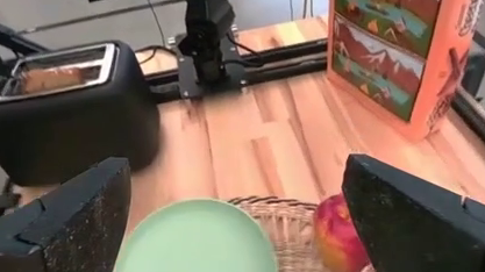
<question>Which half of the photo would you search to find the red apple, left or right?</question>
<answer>Right.</answer>
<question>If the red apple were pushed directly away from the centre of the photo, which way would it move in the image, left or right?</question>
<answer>Right.</answer>
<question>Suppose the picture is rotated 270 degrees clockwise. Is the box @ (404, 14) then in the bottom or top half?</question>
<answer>Top.</answer>
